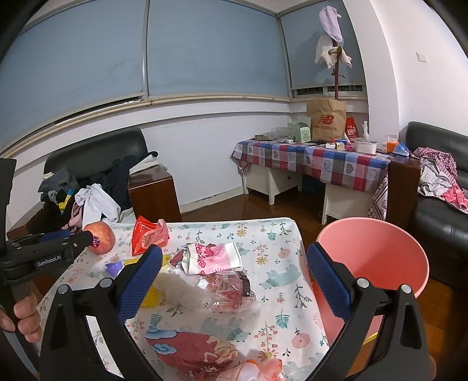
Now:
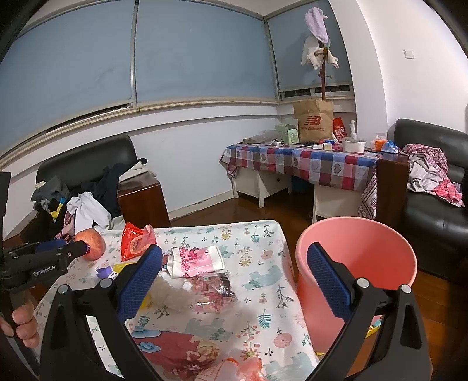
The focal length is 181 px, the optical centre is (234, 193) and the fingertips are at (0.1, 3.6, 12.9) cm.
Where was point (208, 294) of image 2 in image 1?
[227, 292]
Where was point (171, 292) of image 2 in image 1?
[187, 290]
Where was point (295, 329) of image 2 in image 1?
[313, 329]
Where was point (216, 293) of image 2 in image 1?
[234, 292]
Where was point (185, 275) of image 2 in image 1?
[201, 272]
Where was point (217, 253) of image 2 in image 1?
[235, 250]
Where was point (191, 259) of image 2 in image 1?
[208, 256]
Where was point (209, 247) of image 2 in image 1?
[227, 244]
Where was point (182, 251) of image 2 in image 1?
[198, 247]
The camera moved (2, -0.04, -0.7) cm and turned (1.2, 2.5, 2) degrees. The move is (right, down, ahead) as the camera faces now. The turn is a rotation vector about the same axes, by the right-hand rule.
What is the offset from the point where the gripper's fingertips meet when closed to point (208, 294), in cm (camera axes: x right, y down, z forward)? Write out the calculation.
Same point in image 1: (227, 292)
Lens distortion: too large to triangulate
Depth ≈ 20.3 cm
Right of the camera ≈ -3.3 cm
Down from the camera ≈ 12.8 cm
From the fingertips = (right, down, depth) - fingertips = (-3.3, 12.8, 20.3) - (0.1, 3.6, 12.9) = (-3.4, 9.2, 7.4) cm
Would the fingertips close on that exact spot? no
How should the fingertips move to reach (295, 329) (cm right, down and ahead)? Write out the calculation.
Same point in image 1: (313, 329)
Lens distortion: too large to triangulate
Depth ≈ 16.1 cm
Right of the camera ≈ 7.2 cm
Down from the camera ≈ 16.2 cm
From the fingertips = (right, down, depth) - fingertips = (7.2, 16.2, 16.1) - (0.1, 3.6, 12.9) = (7.1, 12.6, 3.2) cm
Would the fingertips close on that exact spot? no
